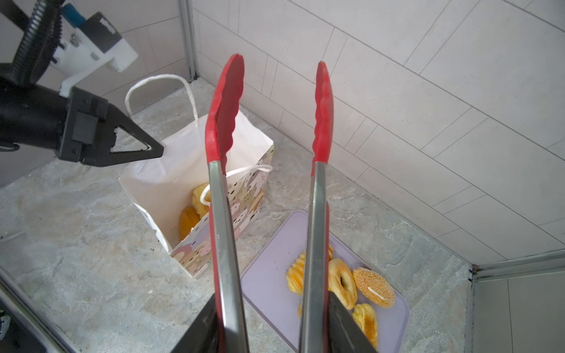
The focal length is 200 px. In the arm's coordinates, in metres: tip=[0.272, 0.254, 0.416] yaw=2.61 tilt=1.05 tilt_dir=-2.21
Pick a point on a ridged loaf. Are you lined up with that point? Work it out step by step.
Ridged loaf: at (295, 275)
Going straight down, the gripper lands at: (236, 322)
Gap right in the image ≈ 0.124 m
Gap up in the image ≈ 0.083 m
Image right, in the arm's axes = (cos(yaw), sin(yaw)) = (cos(2.61), sin(2.61)) = (-0.862, 0.507)
Image up, in the arm's axes = (-sin(yaw), cos(yaw)) = (-0.507, -0.862)
Move = gap right × image right + gap up × image up = 0.124 × (-0.862, 0.507) + 0.083 × (-0.507, -0.862) = (-0.149, -0.009) m
Target = tip + move = (0.272, 0.254) + (-0.149, -0.009) = (0.123, 0.245) m
Length of the move = √((-0.149)² + (-0.009)²) = 0.149 m
Lined up (within 0.02 m)? 0.149 ≥ 0.02, so no
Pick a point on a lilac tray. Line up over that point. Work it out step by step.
Lilac tray: at (268, 275)
Going straight down, the gripper lands at: (236, 322)
Gap right in the image ≈ 0.068 m
Gap up in the image ≈ 0.089 m
Image right, in the arm's axes = (cos(yaw), sin(yaw)) = (cos(2.61), sin(2.61)) = (-0.862, 0.507)
Image up, in the arm's axes = (-sin(yaw), cos(yaw)) = (-0.507, -0.862)
Move = gap right × image right + gap up × image up = 0.068 × (-0.862, 0.507) + 0.089 × (-0.507, -0.862) = (-0.104, -0.042) m
Target = tip + move = (0.272, 0.254) + (-0.104, -0.042) = (0.168, 0.212) m
Length of the move = √((-0.104)² + (-0.042)²) = 0.112 m
Lined up before the move (within 0.02 m)? 0.112 ≥ 0.02, so no
